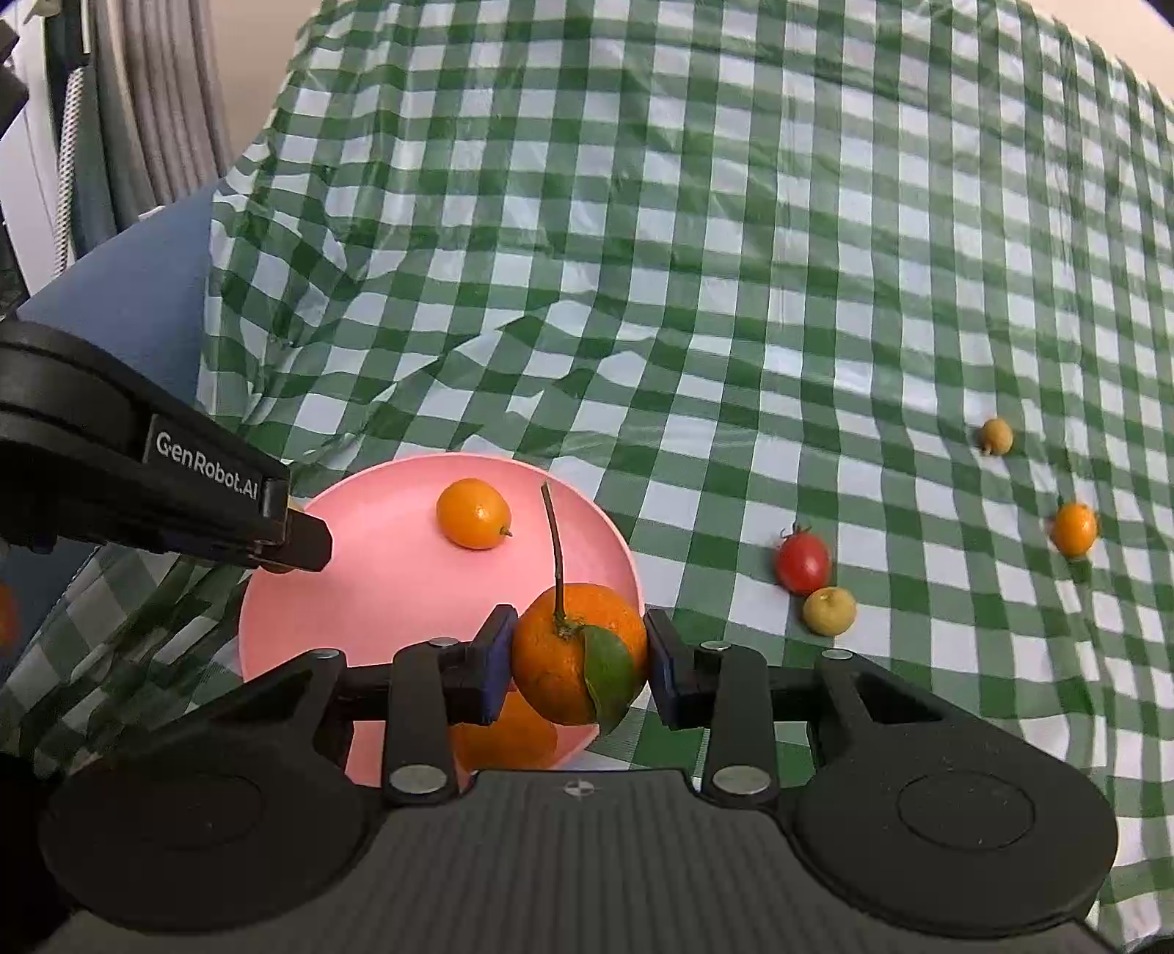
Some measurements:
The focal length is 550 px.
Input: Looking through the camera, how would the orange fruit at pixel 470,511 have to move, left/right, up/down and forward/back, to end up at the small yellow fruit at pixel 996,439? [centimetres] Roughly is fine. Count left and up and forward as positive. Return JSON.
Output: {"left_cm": -39, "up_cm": 5, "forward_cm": 6}
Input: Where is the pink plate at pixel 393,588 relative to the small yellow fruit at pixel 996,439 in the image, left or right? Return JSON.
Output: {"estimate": "left"}
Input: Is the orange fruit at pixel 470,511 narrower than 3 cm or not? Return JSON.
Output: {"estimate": false}
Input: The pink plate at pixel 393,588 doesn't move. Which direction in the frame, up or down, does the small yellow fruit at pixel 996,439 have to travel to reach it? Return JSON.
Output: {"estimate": "down"}
